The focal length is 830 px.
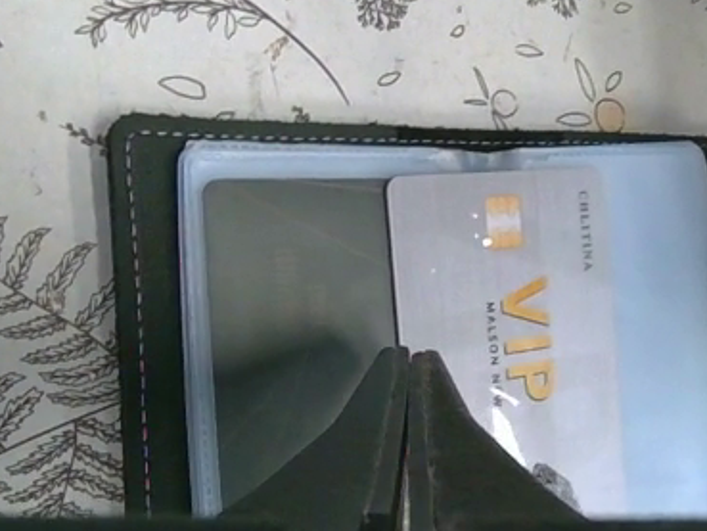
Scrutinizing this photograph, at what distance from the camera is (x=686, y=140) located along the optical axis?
200 mm

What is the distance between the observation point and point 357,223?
16.1 centimetres

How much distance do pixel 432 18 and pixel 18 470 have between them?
0.12 m

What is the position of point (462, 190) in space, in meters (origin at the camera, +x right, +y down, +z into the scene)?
(0.023, -0.015, 0.169)

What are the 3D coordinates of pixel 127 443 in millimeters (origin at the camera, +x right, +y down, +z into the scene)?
(-38, 31, 145)

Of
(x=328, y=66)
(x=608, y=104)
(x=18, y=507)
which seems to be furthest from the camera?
(x=608, y=104)

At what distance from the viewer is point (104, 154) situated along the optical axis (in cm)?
15.2

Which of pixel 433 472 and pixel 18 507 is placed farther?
pixel 18 507

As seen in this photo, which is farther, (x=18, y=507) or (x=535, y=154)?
(x=535, y=154)

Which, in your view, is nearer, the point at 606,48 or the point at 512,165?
the point at 512,165

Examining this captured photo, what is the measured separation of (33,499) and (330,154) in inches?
3.18

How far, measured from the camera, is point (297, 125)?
0.16 metres

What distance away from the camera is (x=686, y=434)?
0.633ft

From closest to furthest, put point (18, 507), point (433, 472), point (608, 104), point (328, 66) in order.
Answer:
point (433, 472) < point (18, 507) < point (328, 66) < point (608, 104)

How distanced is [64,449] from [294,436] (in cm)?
4.0

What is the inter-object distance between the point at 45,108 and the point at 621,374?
132mm

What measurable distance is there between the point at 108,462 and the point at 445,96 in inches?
3.98

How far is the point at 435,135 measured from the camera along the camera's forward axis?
171 millimetres

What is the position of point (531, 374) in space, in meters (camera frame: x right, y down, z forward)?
(0.039, 0.023, 0.175)

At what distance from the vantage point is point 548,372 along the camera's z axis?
176mm

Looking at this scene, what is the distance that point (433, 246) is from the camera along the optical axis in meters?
0.17

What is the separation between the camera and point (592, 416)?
0.594ft
